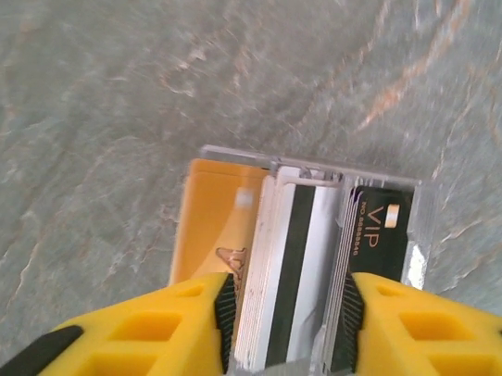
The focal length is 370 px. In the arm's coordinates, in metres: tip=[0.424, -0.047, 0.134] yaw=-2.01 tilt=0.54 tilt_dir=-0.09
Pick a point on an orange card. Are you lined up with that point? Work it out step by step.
Orange card: at (209, 219)
Where the gripper would land: (324, 236)
Offset right in the image ~ -0.051 m
Offset up in the image ~ 0.009 m
Image right, in the arm's axes = (cos(yaw), sin(yaw)) = (cos(-2.01), sin(-2.01)) = (-0.425, -0.905)
Image up, in the arm's axes = (-sin(yaw), cos(yaw)) = (0.905, -0.425)
Move = offset right * image right + offset up * image up = -0.051 * (-0.425, -0.905) + 0.009 * (0.905, -0.425) = (0.030, 0.042) m
Target = tip + move = (0.424, -0.047) + (0.030, 0.042) = (0.454, -0.005) m
Distance to move = sqrt(0.030**2 + 0.042**2) = 0.052 m
Lined up (within 0.02 m)? 0.052 >= 0.02, so no
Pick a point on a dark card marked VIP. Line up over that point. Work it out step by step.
Dark card marked VIP: at (382, 228)
Where the gripper would land: (324, 236)
Offset right in the image ~ 0.026 m
Offset up in the image ~ 0.002 m
Image right, in the arm's axes = (cos(yaw), sin(yaw)) = (cos(-2.01), sin(-2.01)) = (-0.425, -0.905)
Image up, in the arm's axes = (-sin(yaw), cos(yaw)) = (0.905, -0.425)
Move = offset right * image right + offset up * image up = 0.026 * (-0.425, -0.905) + 0.002 * (0.905, -0.425) = (-0.009, -0.024) m
Target = tip + move = (0.424, -0.047) + (-0.009, -0.024) = (0.415, -0.071) m
Distance to move = sqrt((-0.009)**2 + (-0.024)**2) = 0.026 m
Lined up before the move (within 0.02 m)? 0.026 >= 0.02, so no
